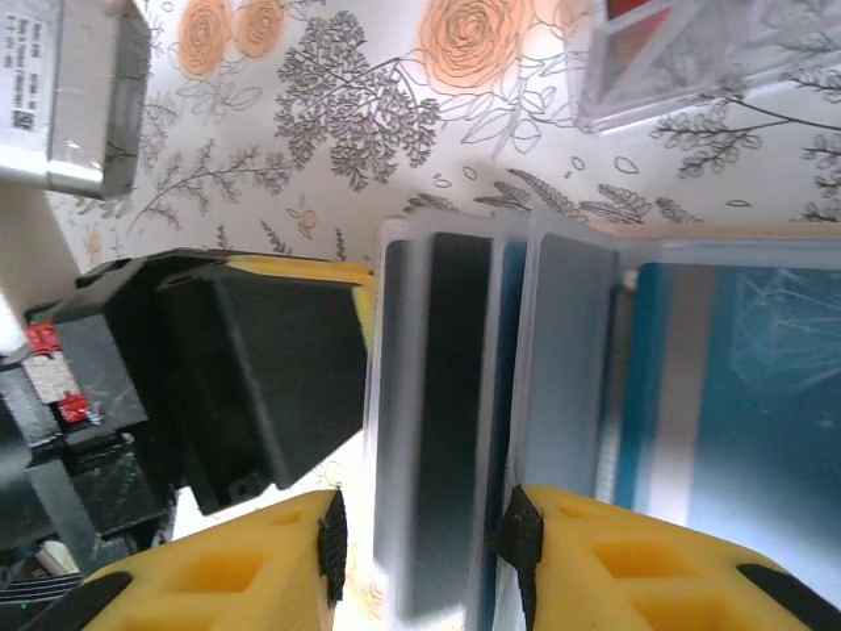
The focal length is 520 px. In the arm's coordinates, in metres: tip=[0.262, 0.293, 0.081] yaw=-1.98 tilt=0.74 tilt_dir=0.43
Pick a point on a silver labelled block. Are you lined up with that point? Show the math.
Silver labelled block: at (79, 92)
Spot straight below the gripper: (443, 503)
Offset right in the picture ≈ -0.062 m
Offset up in the picture ≈ 0.082 m
Picture right, in the arm's axes = (cos(yaw), sin(yaw)) = (cos(-1.98), sin(-1.98)) = (-0.398, -0.917)
Picture up, in the arm's axes = (-sin(yaw), cos(yaw)) = (0.917, -0.398)
Move = offset right × picture right + offset up × picture up = -0.062 × (-0.398, -0.917) + 0.082 × (0.917, -0.398) = (0.100, 0.024) m
Goal = tip + move = (0.262, 0.293) + (0.100, 0.024) = (0.362, 0.317) m
Distance to move = √(0.100² + 0.024²) = 0.103 m
Lined up (within 0.02 m)? 0.103 ≥ 0.02, so no
